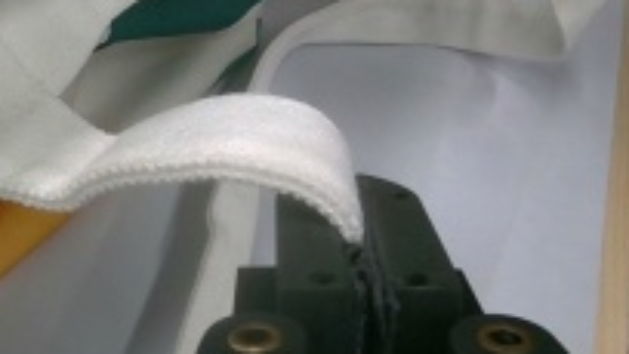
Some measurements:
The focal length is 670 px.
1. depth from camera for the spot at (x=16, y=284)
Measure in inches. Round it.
Roughly 8 inches.
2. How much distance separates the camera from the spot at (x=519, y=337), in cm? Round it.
Roughly 7 centimeters.
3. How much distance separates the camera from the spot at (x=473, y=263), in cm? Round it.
Roughly 23 centimeters.
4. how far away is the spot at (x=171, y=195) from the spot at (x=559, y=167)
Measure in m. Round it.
Roughly 0.15 meters.
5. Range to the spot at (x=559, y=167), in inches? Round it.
Roughly 10 inches.
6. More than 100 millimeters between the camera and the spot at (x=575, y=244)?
Yep.
